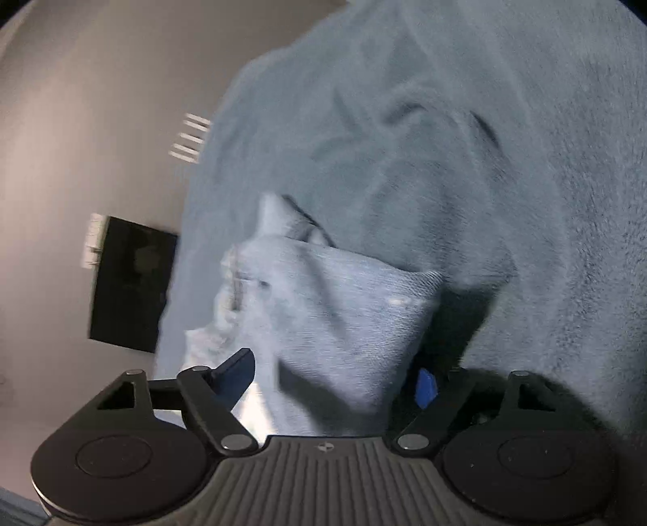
closer to camera (the surface at x=146, y=325 vs the surface at x=446, y=120) ... The surface at x=446, y=120
farther target (the surface at x=361, y=33, the surface at x=165, y=62) ... The surface at x=165, y=62
true distance the surface at x=446, y=120 to the surface at x=165, y=62 ... 2.11m
